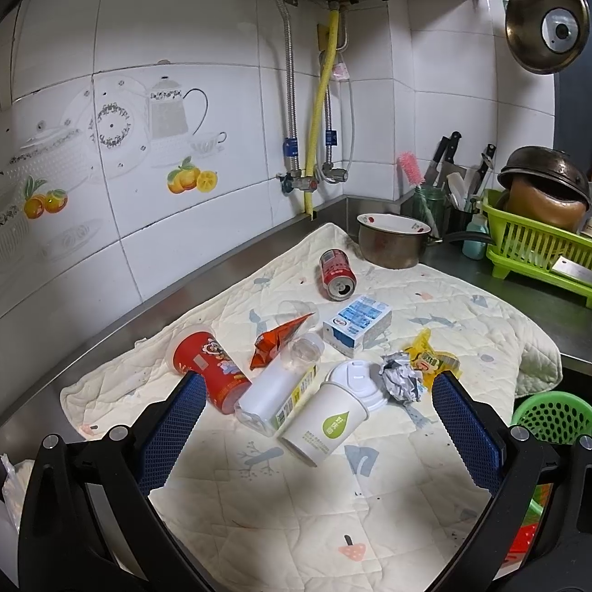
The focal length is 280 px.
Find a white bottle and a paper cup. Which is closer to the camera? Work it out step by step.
White bottle: at (271, 396), depth ≈ 33.5 cm
Paper cup: at (330, 421), depth ≈ 27.2 cm
Compare the depths: 27.2 < 33.5
Closer: paper cup
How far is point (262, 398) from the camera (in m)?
0.33
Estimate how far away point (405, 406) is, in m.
0.34
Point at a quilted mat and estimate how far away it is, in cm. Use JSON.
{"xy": [476, 319], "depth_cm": 47.5}
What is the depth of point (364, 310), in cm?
45.6
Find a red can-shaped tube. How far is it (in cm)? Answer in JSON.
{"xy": [207, 364], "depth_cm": 33.3}
